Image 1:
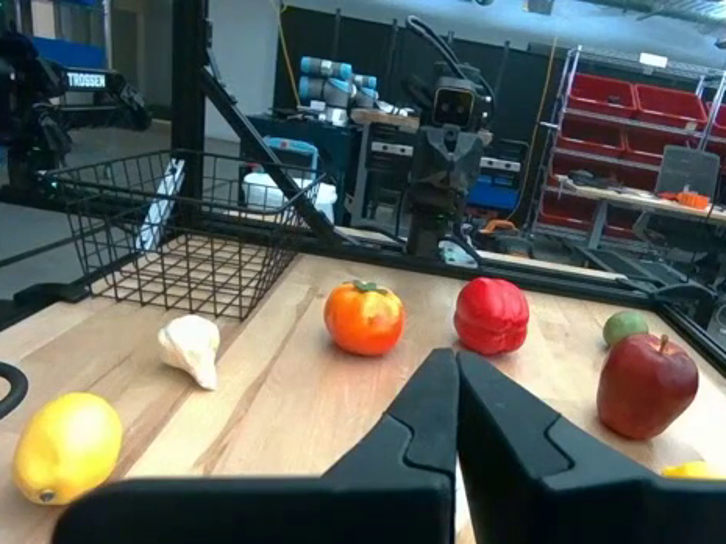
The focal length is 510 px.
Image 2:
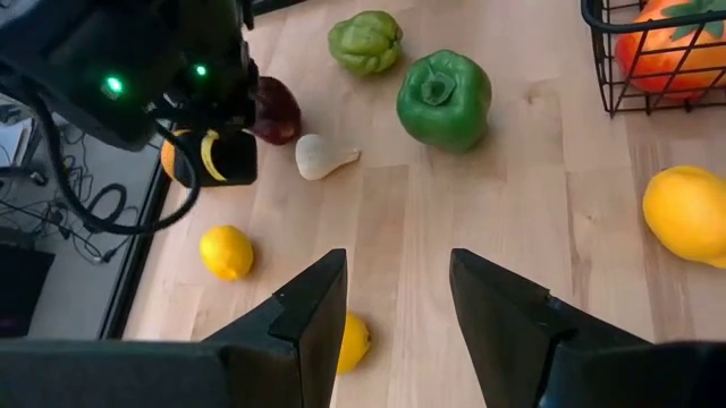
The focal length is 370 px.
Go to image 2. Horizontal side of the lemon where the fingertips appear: left
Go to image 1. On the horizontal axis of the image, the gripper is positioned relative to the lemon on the right.
